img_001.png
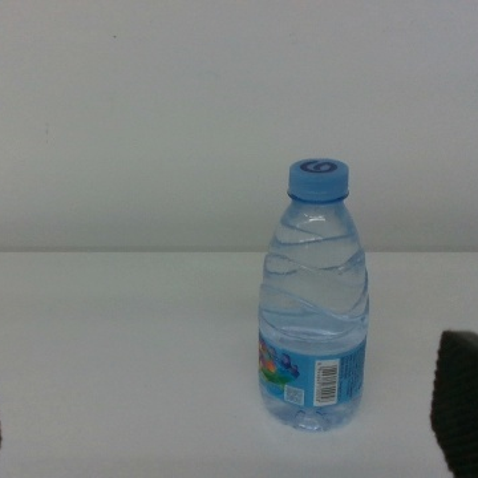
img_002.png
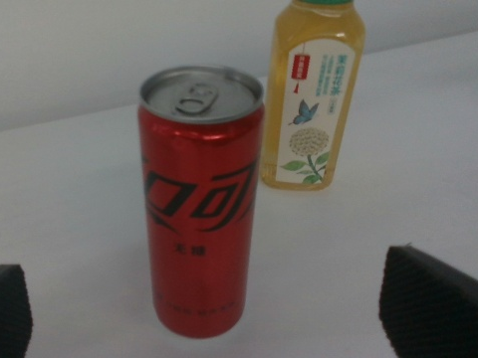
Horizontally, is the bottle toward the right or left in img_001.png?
right
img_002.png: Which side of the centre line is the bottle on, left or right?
right
